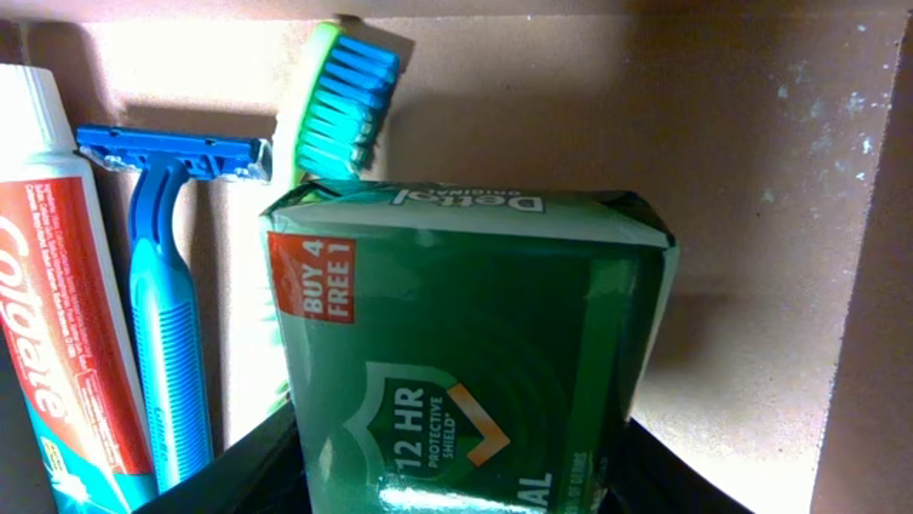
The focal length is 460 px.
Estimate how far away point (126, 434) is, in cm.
11.1
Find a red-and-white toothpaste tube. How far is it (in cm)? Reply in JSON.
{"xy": [52, 286], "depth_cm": 9.8}
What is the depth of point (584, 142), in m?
0.10
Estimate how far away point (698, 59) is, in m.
0.09
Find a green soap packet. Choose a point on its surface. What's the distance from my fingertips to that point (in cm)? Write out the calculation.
Where the fingertips would meet: at (451, 425), depth ≈ 9.5 cm
Green soap packet: at (471, 329), depth ≈ 5.8 cm
Forward = object depth - fingertip depth = 5.8 - 9.5 = -3.7 cm
Right of the fingertips ≈ 0.3 cm
Down from the fingertips ≈ -2.6 cm
Straight-line distance = sqrt(forward^2 + right^2 + down^2) = sqrt((-3.7)^2 + 0.3^2 + (-2.6)^2) = 4.5 cm
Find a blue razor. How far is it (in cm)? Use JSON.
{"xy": [163, 329], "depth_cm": 10.0}
